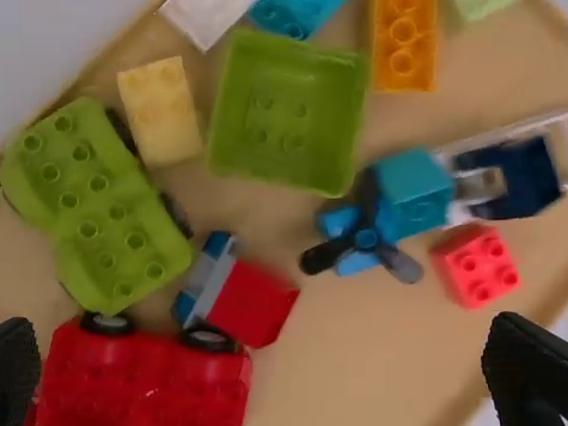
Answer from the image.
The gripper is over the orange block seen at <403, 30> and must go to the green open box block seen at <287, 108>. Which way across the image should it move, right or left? Left.
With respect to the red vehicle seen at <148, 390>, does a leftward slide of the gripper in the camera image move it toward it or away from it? Toward it.
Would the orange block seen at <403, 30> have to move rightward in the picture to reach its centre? No.
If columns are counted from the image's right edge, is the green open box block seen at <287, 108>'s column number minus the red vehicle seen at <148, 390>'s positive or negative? Negative.
